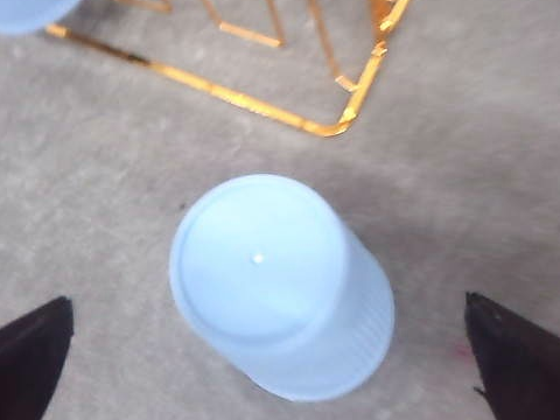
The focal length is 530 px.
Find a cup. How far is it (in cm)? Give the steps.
Pixel: (275, 284)
Opposite edges: (219, 353), (346, 226)
Span in the image = √((346 − 219)² + (353 − 226)²) = 180 px
Physical span ≈ 5.3 cm
Distance = focal length × physical span ÷ span in the image = 530 × 5.3 ÷ 180 = 15.6 cm
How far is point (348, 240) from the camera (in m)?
0.163
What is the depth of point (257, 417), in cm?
24.6
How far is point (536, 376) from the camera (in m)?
0.089
